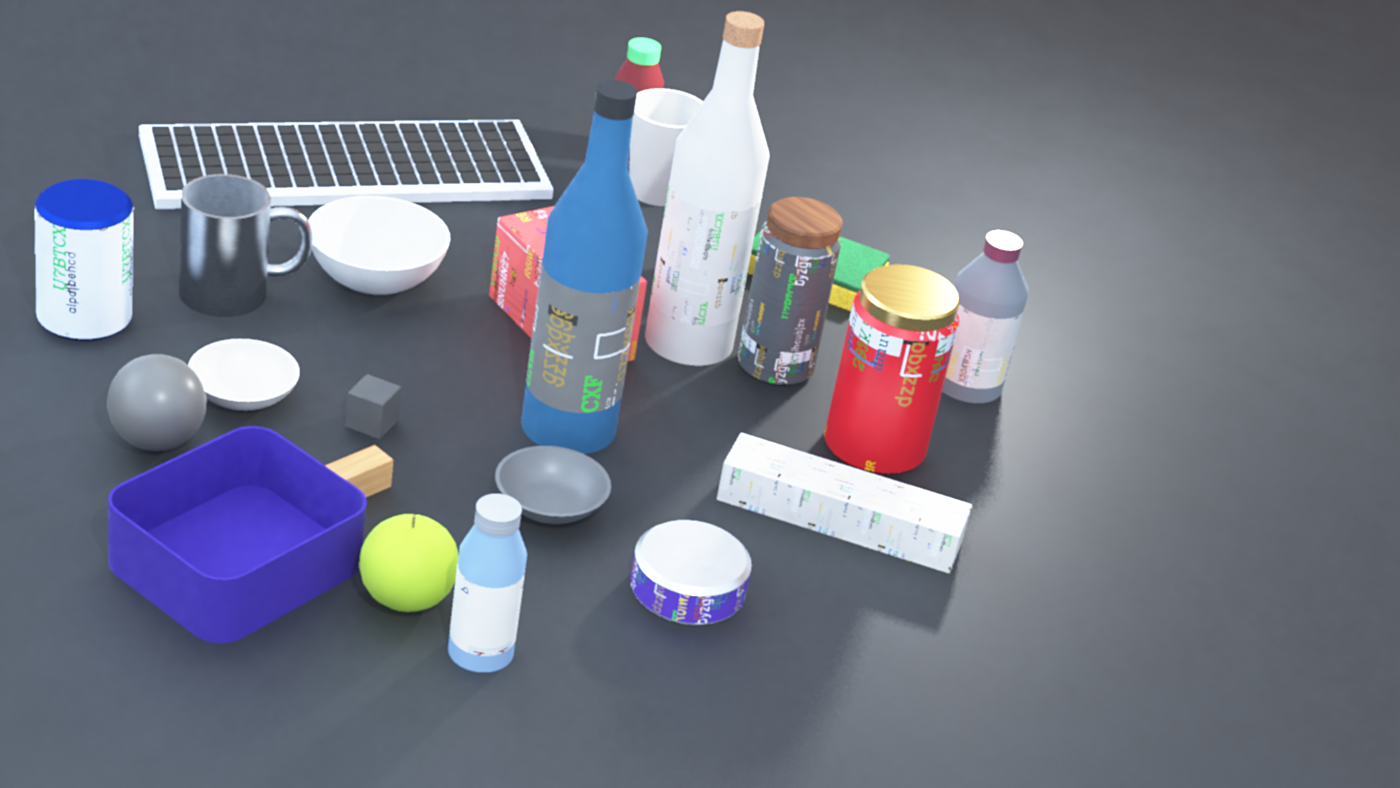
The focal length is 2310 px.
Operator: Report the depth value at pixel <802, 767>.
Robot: 1.55m
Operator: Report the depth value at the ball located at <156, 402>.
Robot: 1.69m
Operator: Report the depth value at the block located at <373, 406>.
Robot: 1.77m
